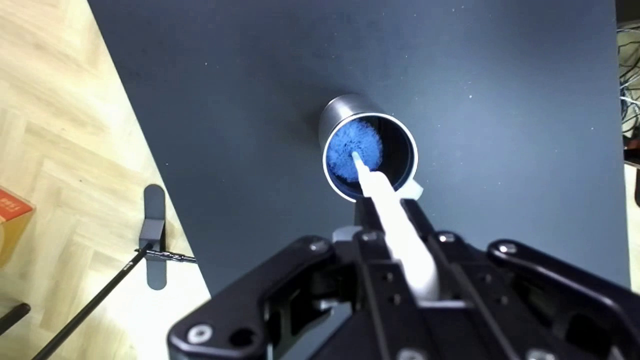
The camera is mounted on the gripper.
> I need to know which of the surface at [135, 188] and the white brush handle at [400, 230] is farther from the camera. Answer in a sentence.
I think the surface at [135, 188].
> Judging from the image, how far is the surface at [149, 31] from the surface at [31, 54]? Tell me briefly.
Best guess: 100.8 cm.
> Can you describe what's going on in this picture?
A black robot gripper holds a white-handled tool over an open cylindrical container with something blue in it, on a dark tabletop above a pale wood-patterned floor.
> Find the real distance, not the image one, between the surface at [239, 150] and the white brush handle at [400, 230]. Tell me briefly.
Best guess: 45.4 cm.
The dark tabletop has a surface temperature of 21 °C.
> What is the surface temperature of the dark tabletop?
21 °C
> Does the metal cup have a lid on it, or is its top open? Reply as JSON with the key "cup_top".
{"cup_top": "open"}
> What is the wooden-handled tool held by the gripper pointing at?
The tool in the gripper has a white handle, not a wooden one, and it points into the round container.
